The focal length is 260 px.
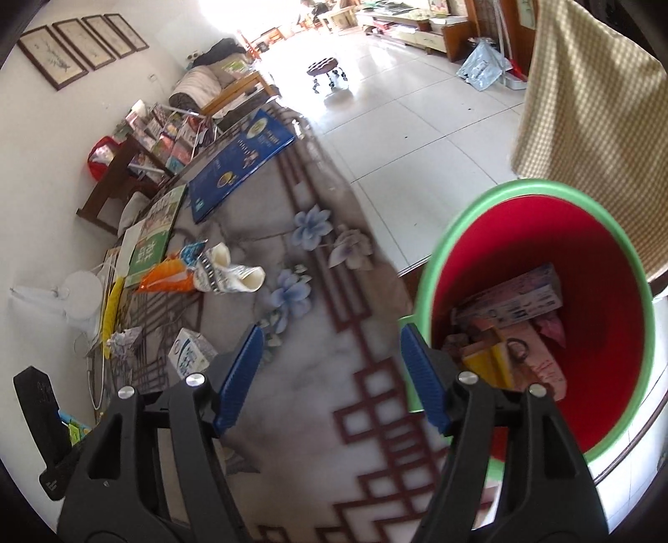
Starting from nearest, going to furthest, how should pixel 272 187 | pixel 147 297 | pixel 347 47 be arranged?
pixel 272 187, pixel 147 297, pixel 347 47

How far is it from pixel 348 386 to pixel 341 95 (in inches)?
89.08

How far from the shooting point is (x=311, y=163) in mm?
376

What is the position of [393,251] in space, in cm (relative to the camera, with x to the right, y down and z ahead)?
(26.6, -4.6, 108.9)

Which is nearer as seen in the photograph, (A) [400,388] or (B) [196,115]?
(A) [400,388]

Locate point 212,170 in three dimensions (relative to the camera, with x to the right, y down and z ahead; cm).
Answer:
(-26.8, -20.5, 50.4)

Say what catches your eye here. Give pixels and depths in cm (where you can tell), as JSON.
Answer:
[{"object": "tiled floor", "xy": [418, 125], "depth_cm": 135.6}, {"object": "carton", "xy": [190, 353], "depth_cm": 26.9}, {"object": "checked cloth", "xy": [585, 125]}, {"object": "white fan", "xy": [79, 297]}]

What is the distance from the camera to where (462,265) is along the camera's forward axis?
22.2 cm

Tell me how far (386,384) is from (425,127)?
5.055 ft

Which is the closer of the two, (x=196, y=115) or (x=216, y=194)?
(x=216, y=194)

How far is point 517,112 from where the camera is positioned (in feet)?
3.599

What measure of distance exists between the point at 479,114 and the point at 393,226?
0.989 metres

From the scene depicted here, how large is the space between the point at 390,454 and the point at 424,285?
0.497 ft

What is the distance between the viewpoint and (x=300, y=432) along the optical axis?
216 millimetres

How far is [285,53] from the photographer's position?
10.891ft

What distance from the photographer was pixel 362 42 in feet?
7.944

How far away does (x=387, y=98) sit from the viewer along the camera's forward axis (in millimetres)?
1605

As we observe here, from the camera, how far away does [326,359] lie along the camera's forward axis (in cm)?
24.0
